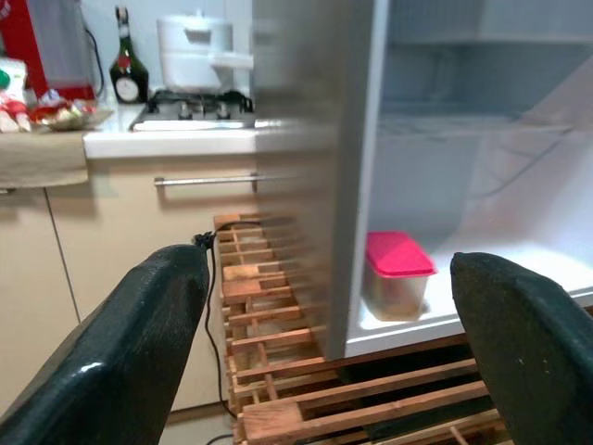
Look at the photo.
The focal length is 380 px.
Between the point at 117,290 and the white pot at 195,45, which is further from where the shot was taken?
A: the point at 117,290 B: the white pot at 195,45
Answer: B: the white pot at 195,45
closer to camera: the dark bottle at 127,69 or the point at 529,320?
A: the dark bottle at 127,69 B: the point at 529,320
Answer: B: the point at 529,320
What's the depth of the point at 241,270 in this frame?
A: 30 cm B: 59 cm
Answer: B: 59 cm
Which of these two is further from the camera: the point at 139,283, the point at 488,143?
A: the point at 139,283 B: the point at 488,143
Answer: B: the point at 488,143
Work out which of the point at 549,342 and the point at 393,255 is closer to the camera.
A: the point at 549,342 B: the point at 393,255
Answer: A: the point at 549,342
